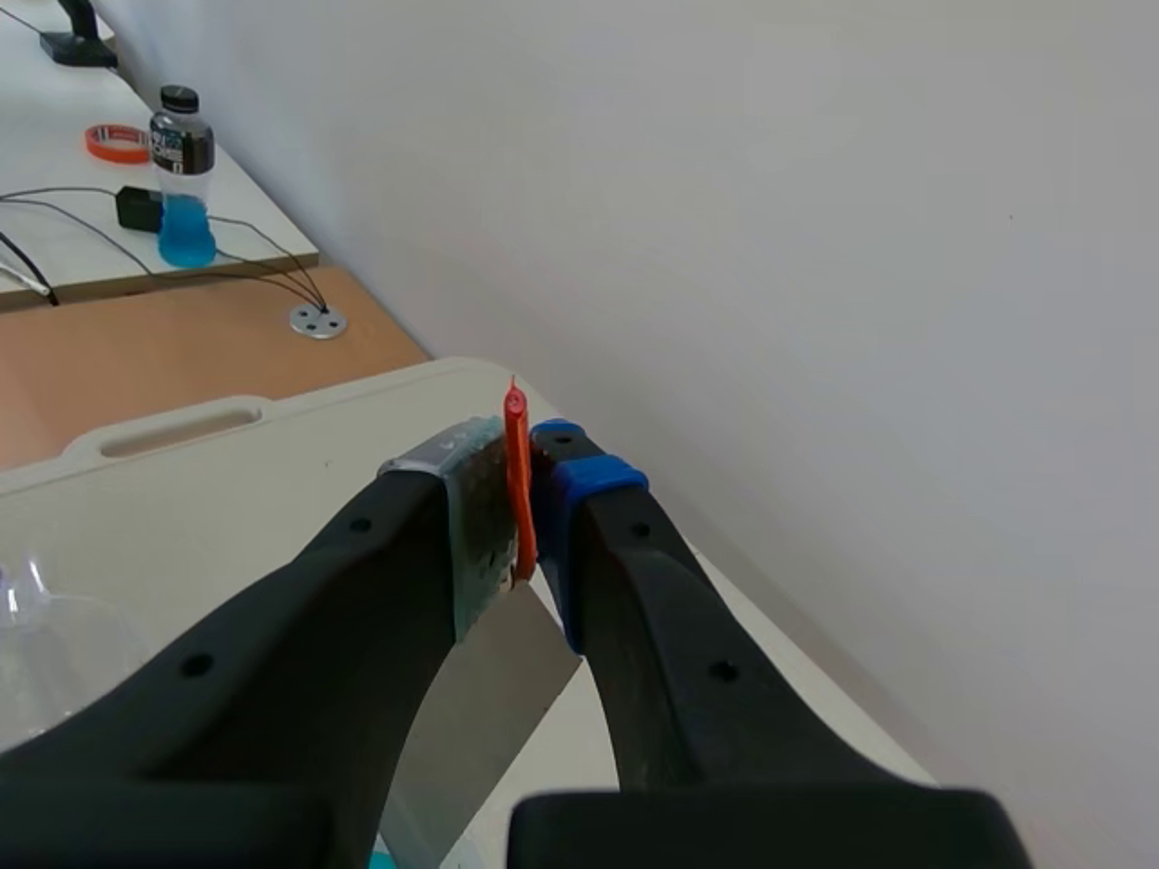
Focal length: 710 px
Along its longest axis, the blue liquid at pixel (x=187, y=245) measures 9.0 cm.
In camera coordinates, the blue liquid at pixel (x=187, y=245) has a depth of 92.4 cm.
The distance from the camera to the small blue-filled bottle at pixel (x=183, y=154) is 83.3 cm.
